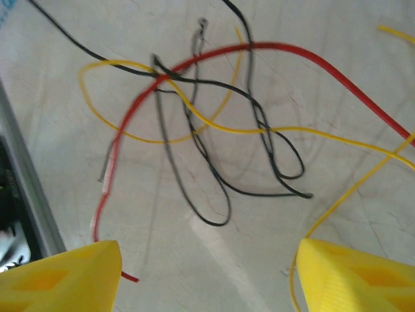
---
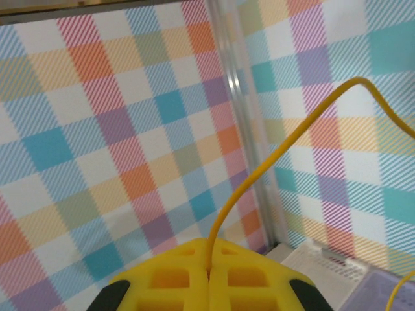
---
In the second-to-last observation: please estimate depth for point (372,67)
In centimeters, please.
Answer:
Roughly 15 cm
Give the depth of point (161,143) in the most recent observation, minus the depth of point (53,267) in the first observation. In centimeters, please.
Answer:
70 cm
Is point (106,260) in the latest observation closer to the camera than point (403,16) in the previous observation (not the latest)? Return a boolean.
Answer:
False
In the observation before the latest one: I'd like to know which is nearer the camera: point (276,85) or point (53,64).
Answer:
Point (276,85)
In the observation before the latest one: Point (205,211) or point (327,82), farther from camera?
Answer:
Point (205,211)
